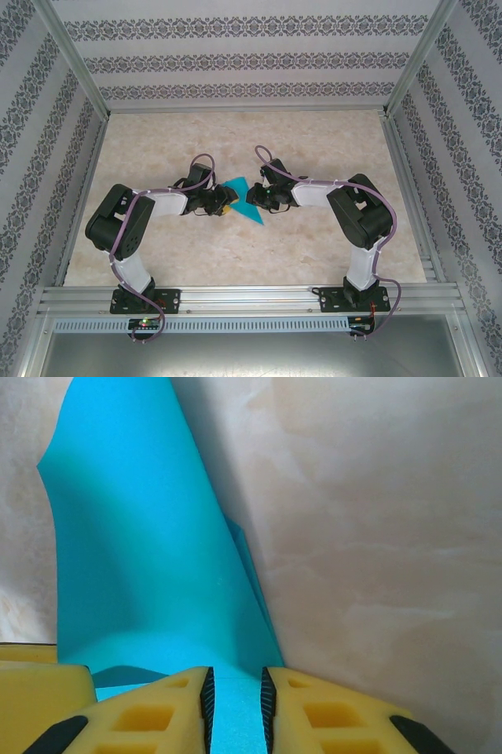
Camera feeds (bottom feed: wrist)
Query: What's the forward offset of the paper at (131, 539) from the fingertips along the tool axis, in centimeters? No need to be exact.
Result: 4 cm
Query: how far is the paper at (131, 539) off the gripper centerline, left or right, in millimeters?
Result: Left: 39 mm
